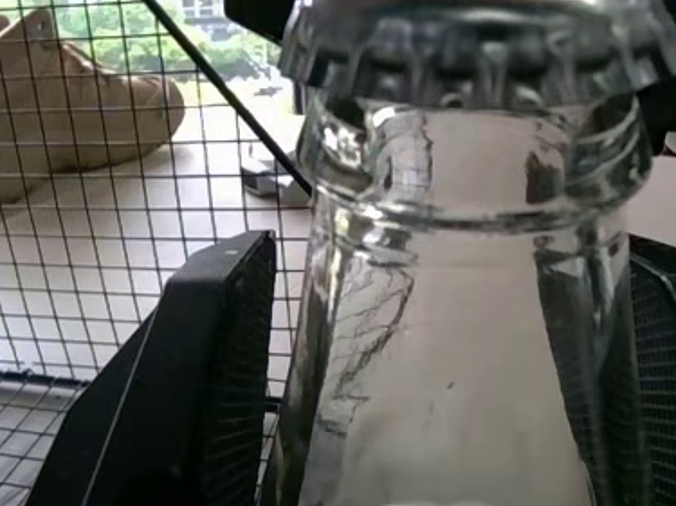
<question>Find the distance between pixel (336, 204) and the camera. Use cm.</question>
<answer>7 centimetres.</answer>
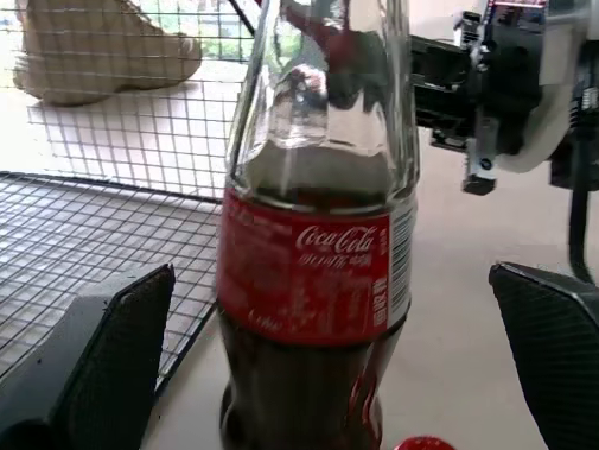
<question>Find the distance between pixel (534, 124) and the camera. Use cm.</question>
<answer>20 centimetres.</answer>
